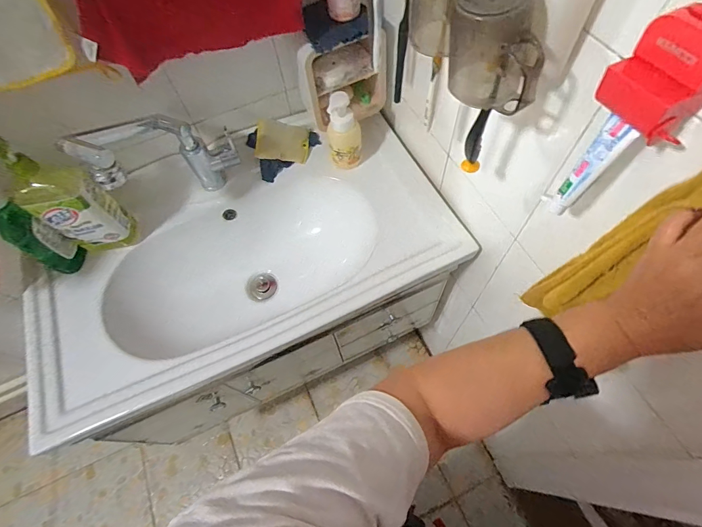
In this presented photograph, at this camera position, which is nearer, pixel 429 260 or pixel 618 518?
pixel 429 260

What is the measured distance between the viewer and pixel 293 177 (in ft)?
2.725

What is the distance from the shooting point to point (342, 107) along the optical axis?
68.6 centimetres

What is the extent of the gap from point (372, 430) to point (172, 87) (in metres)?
0.648

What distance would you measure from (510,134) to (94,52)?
23.48 inches

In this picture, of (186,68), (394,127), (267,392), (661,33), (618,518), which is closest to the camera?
(661,33)

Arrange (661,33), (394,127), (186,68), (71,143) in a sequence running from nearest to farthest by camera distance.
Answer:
(661,33)
(71,143)
(186,68)
(394,127)

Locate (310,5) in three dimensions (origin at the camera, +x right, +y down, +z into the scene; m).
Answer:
(-0.066, -0.420, 0.612)

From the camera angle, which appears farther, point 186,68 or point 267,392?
point 267,392

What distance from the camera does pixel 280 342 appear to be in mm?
644

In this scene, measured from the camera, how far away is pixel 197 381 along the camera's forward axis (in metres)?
0.619

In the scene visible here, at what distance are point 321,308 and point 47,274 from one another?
1.769 feet

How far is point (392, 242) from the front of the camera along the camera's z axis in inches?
29.27

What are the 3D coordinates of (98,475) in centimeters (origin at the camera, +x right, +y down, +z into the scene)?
(-84.4, 70.7, 125.6)

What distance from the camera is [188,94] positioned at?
27.33 inches

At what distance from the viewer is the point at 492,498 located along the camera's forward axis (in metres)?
1.183

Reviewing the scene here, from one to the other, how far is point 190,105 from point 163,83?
0.319 ft

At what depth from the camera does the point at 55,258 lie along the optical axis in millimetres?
715

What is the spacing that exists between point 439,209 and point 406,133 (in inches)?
7.52

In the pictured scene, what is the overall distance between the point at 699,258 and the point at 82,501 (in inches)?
66.20

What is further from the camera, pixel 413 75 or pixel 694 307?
pixel 413 75

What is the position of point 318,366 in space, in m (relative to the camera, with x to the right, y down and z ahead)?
(-0.090, 0.283, 1.031)

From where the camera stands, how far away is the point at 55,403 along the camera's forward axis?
0.621 meters
